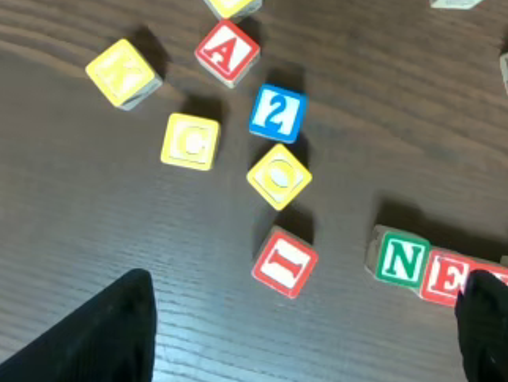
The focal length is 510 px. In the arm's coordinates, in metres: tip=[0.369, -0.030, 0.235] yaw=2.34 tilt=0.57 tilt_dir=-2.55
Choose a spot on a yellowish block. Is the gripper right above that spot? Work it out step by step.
Yellowish block: at (127, 79)
Going straight down, the gripper lands at: (257, 209)
Offset right in the picture ≈ -0.080 m
Offset up in the picture ≈ 0.077 m
Picture right, in the arm's axes = (cos(yaw), sin(yaw)) = (cos(2.34), sin(2.34)) = (-0.696, 0.718)
Picture up, in the arm's axes = (-sin(yaw), cos(yaw)) = (-0.718, -0.696)
Move = offset right × picture right + offset up × picture up = -0.080 × (-0.696, 0.718) + 0.077 × (-0.718, -0.696) = (0.000, -0.111) m
New position = tip + move = (0.369, -0.030) + (0.000, -0.111) = (0.369, -0.141) m
Length of the move = √(0.000² + (-0.111)²) = 0.111 m
Lined up (within 0.02 m)? 0.111 ≥ 0.02, so no
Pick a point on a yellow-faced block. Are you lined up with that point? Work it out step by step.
Yellow-faced block: at (280, 179)
Going straight down, the gripper lands at: (257, 209)
Offset right in the picture ≈ 0.012 m
Offset up in the picture ≈ 0.020 m
Picture right, in the arm's axes = (cos(yaw), sin(yaw)) = (cos(2.34), sin(2.34)) = (-0.696, 0.718)
Picture up, in the arm's axes = (-sin(yaw), cos(yaw)) = (-0.718, -0.696)
Move = offset right × picture right + offset up × picture up = 0.012 × (-0.696, 0.718) + 0.020 × (-0.718, -0.696) = (-0.023, -0.005) m
New position = tip + move = (0.369, -0.030) + (-0.023, -0.005) = (0.346, -0.035) m
Length of the move = √((-0.023)² + (-0.005)²) = 0.024 m
Lined up (within 0.02 m)? 0.024 ≥ 0.02, so no
